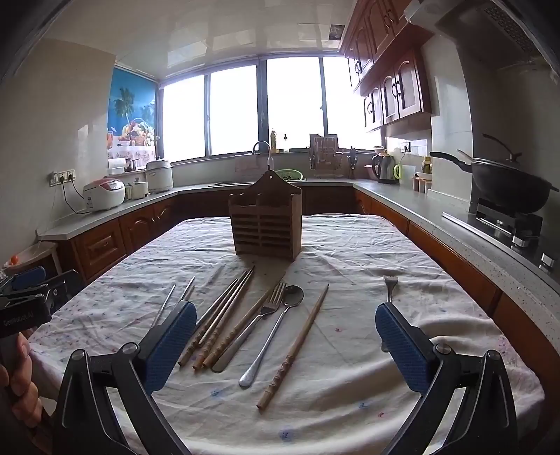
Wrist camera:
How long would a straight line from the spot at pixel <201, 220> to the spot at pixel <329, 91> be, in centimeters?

208.2 cm

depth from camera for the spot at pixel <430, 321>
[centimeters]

22.5 cm

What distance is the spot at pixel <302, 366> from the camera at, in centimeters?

20.2 cm

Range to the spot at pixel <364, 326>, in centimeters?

25.2 cm

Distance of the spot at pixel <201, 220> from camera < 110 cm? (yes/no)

yes

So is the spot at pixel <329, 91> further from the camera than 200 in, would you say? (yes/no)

no

